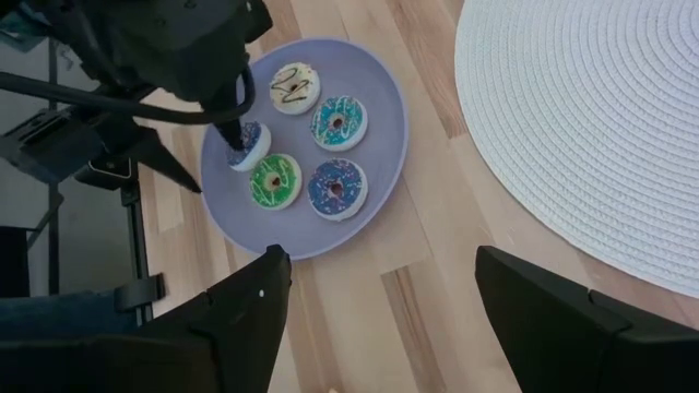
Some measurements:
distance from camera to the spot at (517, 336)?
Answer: It's 3.4 inches away.
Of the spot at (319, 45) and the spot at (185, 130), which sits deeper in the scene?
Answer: The spot at (185, 130) is farther.
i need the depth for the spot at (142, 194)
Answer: The spot at (142, 194) sits about 15.0 inches away.
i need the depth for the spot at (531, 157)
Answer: 9.8 inches from the camera.
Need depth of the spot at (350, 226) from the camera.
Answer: It's about 10.7 inches away.
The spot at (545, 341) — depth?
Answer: Around 3.0 inches.
